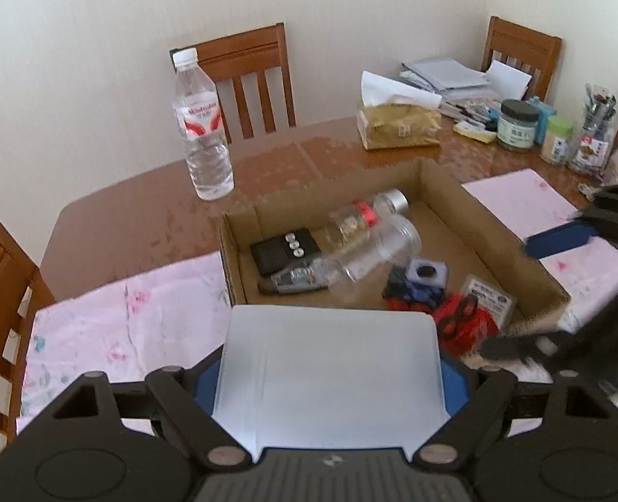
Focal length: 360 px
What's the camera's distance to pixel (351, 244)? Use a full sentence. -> The range from the camera to pixel (351, 244) is 31.5 cm.
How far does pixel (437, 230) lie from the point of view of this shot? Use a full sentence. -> Relative to the camera, pixel (437, 230) sits at a depth of 39.2 cm.
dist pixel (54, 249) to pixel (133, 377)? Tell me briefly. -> Straight-line distance, pixel (54, 249) to pixel (133, 377): 33.5 cm.
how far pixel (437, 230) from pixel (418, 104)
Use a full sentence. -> Pixel (418, 104) lies at a distance from pixel (437, 230) of about 24.5 cm.
